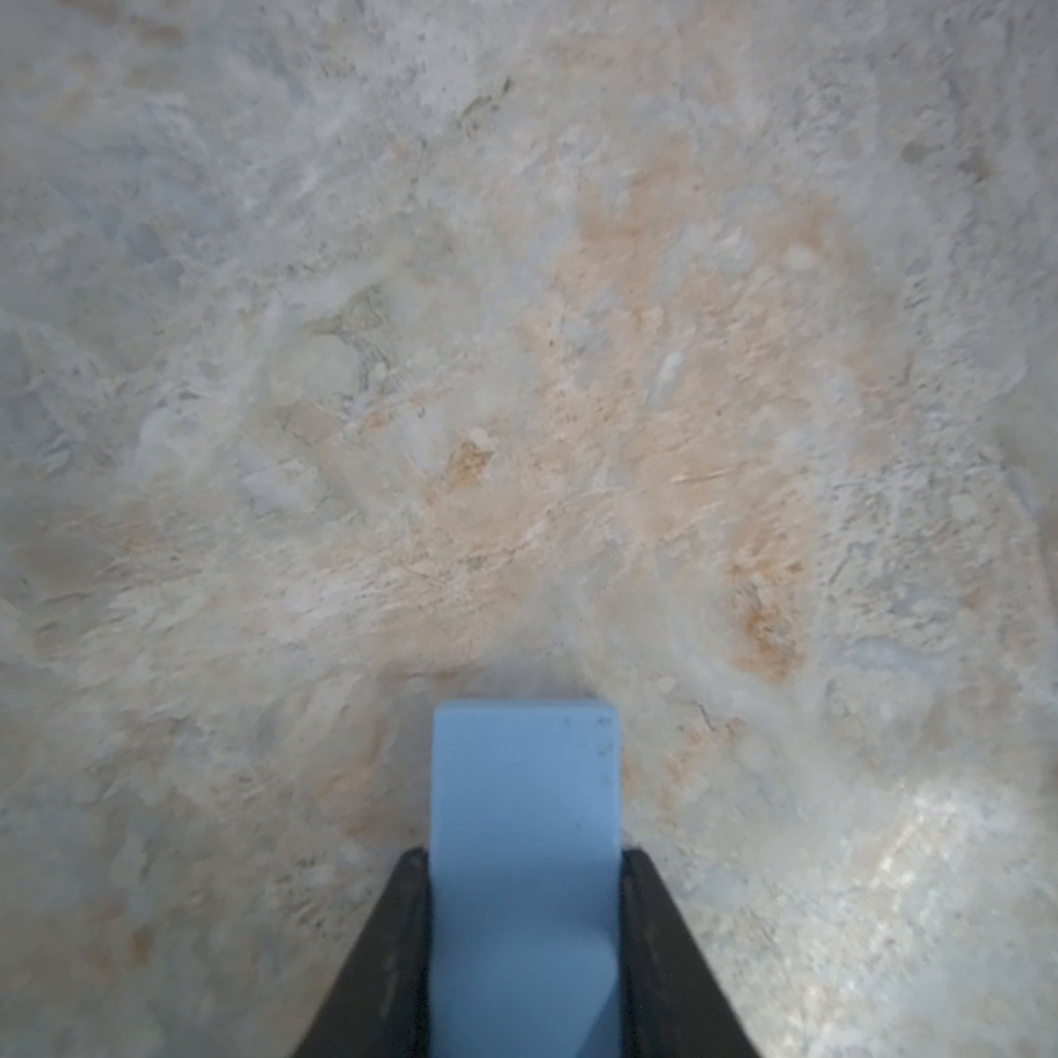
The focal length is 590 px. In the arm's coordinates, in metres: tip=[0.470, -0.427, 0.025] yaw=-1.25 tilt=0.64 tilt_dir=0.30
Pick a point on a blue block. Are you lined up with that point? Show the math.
Blue block: at (524, 779)
Spot straight below the gripper: (528, 873)
Error right in the image ≈ -0.001 m
Error up in the image ≈ 0.015 m
Image right, in the arm's axes = (cos(yaw), sin(yaw)) = (cos(-1.25), sin(-1.25)) = (0.315, -0.949)
Image up, in the arm's axes = (-sin(yaw), cos(yaw)) = (0.949, 0.315)
Move = error right · image right + error up · image up = -0.001 · (0.315, -0.949) + 0.015 · (0.949, 0.315) = (0.014, 0.006) m
New position = tip + move = (0.470, -0.427) + (0.014, 0.006) = (0.484, -0.421) m
Length of the move = √(0.014² + 0.006²) = 0.015 m
Lined up (within 0.02 m)? 0.015 < 0.02, so yes
